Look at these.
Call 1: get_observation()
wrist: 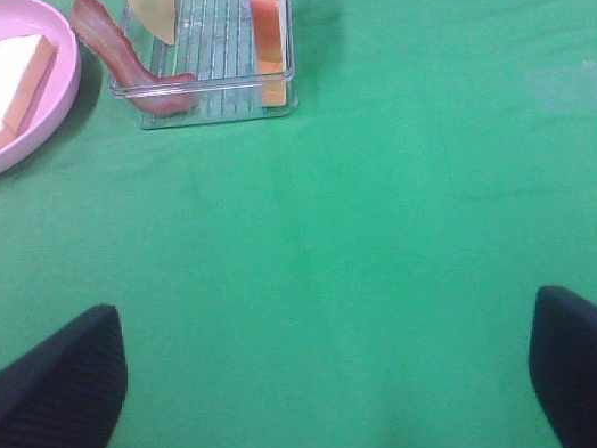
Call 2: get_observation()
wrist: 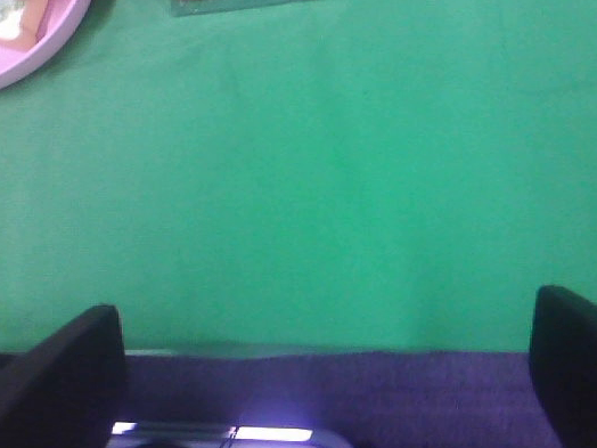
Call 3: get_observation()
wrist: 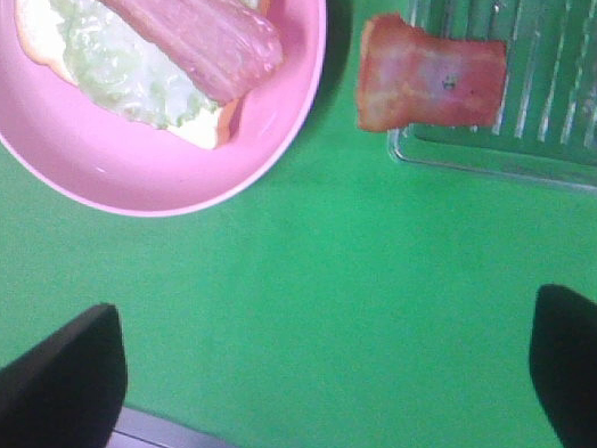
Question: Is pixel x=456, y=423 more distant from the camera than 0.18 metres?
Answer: yes

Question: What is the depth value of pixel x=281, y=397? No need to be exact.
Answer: about 0.36 metres

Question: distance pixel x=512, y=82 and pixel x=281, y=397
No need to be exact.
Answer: about 0.23 metres

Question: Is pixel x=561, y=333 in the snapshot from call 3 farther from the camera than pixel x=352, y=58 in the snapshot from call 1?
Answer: no

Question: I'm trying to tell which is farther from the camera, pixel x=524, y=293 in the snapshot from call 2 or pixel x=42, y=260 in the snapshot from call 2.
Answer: pixel x=42, y=260 in the snapshot from call 2

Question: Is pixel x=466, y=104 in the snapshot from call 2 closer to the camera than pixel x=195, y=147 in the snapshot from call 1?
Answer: yes

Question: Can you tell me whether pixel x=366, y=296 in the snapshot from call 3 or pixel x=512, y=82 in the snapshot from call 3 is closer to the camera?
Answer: pixel x=512, y=82 in the snapshot from call 3

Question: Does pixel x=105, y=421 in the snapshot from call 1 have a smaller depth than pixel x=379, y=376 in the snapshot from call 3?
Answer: yes

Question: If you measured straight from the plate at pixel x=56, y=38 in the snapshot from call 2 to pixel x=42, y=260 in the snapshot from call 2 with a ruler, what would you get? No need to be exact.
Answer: about 0.15 metres

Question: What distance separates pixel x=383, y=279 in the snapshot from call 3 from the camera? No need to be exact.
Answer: about 0.33 metres

